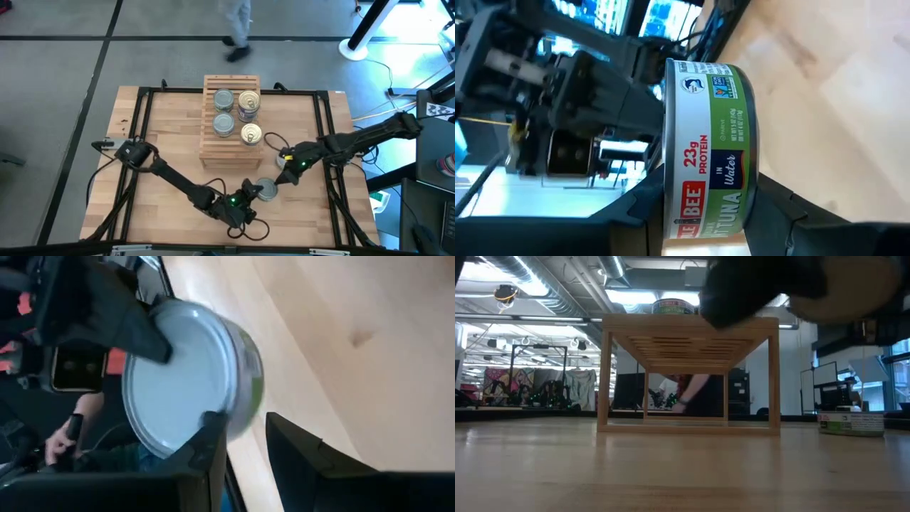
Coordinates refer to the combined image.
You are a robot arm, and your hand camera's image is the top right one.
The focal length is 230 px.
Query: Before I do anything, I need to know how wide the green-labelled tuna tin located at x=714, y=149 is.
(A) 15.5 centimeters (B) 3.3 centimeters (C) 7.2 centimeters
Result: (B)
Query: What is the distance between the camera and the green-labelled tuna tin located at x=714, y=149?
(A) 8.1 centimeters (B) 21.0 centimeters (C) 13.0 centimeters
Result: (A)
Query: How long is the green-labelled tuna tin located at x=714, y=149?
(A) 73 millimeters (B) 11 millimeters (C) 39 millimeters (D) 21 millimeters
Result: (A)
